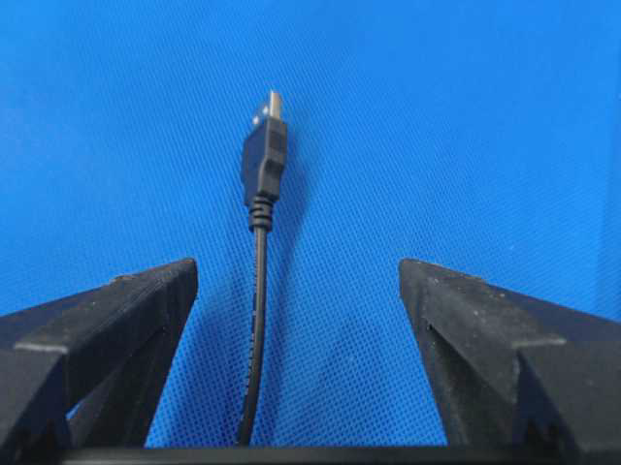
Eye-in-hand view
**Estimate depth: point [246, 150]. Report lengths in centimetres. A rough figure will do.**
19 cm.

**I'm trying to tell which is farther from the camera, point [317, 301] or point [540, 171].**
Point [540, 171].

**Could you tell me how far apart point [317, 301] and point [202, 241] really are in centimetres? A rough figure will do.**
4 cm.

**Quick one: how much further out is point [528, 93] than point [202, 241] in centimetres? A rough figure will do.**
4 cm.

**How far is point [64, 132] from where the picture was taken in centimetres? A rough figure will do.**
20 cm.

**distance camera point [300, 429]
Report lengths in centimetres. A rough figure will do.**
16 cm.

